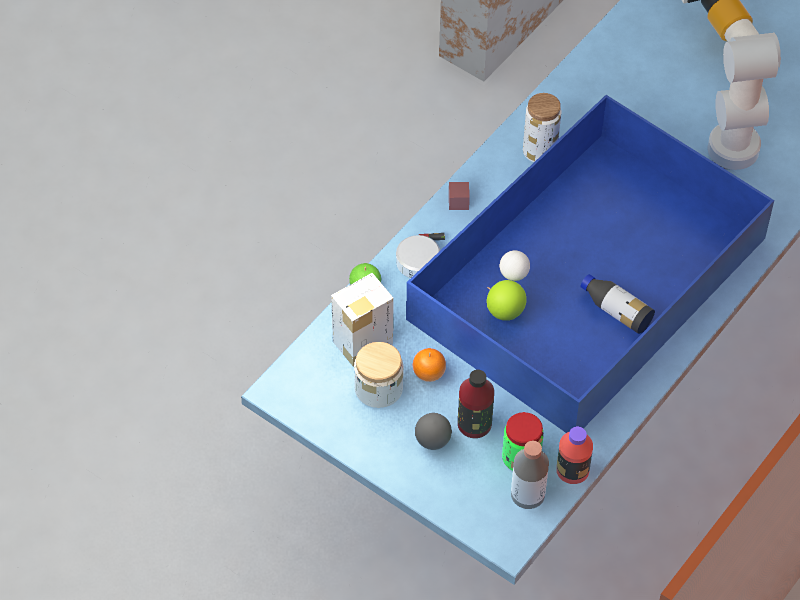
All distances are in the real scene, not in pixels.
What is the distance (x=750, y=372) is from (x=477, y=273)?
943mm

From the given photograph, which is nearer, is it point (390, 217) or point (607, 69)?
point (607, 69)

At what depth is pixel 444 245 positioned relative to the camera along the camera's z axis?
4.17 m

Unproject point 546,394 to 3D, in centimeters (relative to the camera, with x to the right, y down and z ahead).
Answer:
(26.2, 16.9, 388.4)

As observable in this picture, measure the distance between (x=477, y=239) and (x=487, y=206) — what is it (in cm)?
7.5

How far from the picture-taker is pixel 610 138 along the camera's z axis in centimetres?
431.4

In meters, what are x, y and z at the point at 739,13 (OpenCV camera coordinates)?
(0.685, -0.578, 4.376)

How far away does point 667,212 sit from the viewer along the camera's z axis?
13.839 feet

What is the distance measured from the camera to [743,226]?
4200mm

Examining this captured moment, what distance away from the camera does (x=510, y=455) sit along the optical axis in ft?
12.59

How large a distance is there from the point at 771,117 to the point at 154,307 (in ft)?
4.77

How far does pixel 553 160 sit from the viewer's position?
13.773ft

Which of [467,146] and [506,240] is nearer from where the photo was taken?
[506,240]

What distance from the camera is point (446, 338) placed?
157.75 inches

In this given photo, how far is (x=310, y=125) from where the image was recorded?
204.76 inches

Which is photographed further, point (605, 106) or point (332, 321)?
point (605, 106)

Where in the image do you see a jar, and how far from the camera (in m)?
(520, 435), 3.800 m

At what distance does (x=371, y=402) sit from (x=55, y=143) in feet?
5.09
